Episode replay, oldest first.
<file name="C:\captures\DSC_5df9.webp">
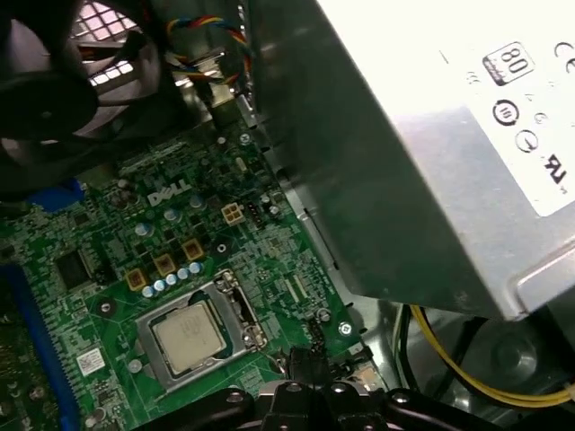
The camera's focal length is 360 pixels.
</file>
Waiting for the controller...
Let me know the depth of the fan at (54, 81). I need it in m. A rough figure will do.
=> 0.11
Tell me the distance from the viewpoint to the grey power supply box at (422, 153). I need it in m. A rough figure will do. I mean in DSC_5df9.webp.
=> 0.08
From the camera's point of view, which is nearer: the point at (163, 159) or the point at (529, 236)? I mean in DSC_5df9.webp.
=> point at (529, 236)
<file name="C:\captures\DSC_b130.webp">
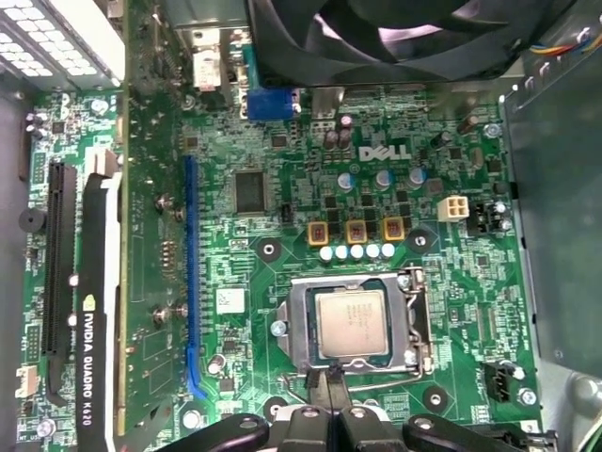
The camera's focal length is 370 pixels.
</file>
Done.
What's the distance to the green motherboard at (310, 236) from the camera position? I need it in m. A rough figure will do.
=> 0.18
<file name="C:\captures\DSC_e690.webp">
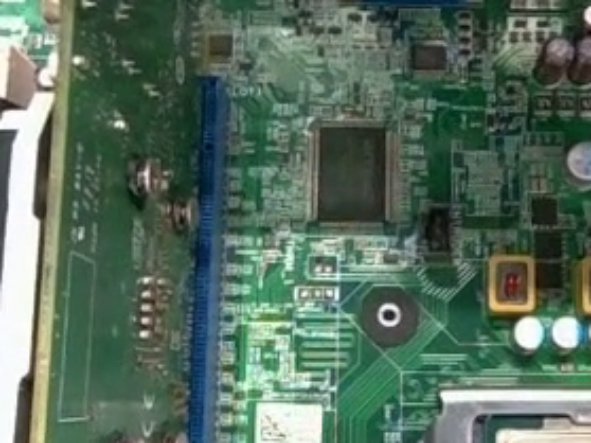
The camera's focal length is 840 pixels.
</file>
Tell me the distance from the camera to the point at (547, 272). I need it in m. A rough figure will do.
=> 0.17
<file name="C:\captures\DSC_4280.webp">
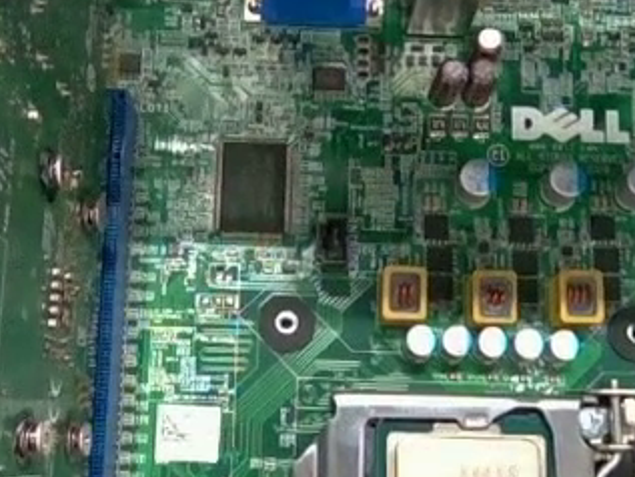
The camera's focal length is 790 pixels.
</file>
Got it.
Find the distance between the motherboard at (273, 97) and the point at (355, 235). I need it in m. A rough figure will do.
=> 0.04
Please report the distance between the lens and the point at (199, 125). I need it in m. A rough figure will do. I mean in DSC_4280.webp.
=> 0.18
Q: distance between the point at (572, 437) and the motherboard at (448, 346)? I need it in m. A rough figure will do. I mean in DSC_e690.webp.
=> 0.03
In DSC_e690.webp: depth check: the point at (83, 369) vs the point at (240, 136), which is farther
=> point at (240, 136)
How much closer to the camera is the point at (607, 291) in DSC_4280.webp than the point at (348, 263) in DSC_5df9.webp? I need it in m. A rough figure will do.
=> 0.03
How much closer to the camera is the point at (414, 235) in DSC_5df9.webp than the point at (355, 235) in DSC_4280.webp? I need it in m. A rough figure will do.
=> 0.07
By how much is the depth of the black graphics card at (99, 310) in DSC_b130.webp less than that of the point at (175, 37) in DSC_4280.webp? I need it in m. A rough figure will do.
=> 0.07
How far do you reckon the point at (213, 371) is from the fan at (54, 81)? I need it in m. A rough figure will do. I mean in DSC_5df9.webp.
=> 0.16
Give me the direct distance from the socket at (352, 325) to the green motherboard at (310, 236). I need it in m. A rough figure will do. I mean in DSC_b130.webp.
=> 0.05
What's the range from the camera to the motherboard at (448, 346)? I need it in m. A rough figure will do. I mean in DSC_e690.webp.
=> 0.17
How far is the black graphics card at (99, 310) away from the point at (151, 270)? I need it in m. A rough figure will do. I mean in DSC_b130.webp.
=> 0.02
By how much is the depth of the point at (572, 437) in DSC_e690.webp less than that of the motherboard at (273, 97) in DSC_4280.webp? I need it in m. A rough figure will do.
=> 0.03
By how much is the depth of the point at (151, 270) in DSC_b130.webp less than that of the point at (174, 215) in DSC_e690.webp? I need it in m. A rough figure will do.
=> 0.02
